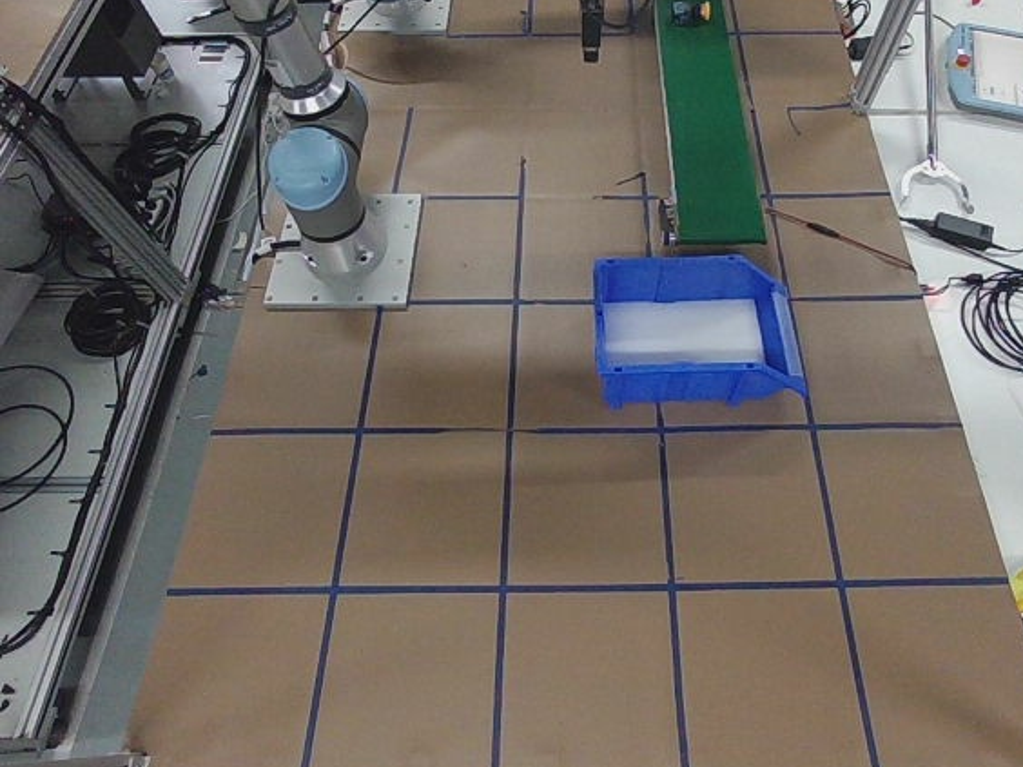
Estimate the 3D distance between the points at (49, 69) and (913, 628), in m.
1.992
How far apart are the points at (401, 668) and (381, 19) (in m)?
1.364
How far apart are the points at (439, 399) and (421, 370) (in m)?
0.065
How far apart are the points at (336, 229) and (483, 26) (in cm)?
73.1
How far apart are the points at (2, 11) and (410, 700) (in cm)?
179.1
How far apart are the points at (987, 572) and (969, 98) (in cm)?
105.8
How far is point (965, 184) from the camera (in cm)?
139.9
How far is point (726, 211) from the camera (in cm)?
118.5
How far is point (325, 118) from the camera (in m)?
1.078
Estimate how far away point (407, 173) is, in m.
1.330
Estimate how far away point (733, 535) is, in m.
0.977
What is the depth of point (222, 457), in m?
1.043
